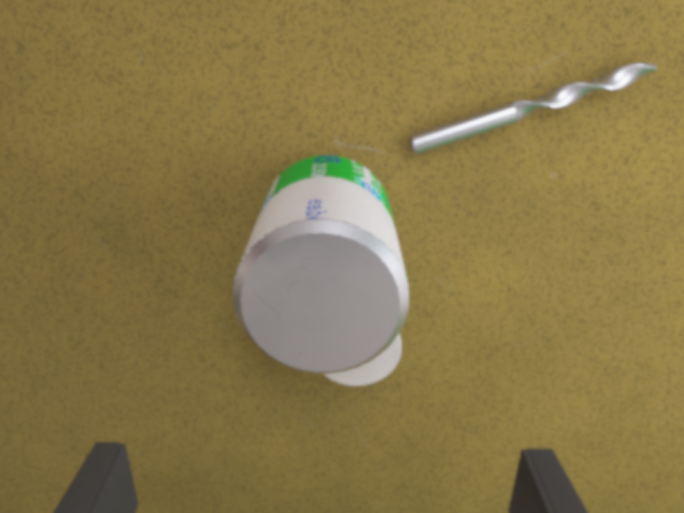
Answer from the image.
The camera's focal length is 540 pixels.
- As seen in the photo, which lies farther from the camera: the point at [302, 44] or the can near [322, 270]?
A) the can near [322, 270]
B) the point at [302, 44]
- B
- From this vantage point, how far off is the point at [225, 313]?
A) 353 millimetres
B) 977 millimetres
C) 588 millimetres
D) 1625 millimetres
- A
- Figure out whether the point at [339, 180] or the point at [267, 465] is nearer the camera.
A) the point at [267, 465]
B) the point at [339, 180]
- B
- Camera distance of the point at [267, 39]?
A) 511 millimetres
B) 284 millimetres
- B
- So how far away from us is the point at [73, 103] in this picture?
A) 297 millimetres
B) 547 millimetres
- A
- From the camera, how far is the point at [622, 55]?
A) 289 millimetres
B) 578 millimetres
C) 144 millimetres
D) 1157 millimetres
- A
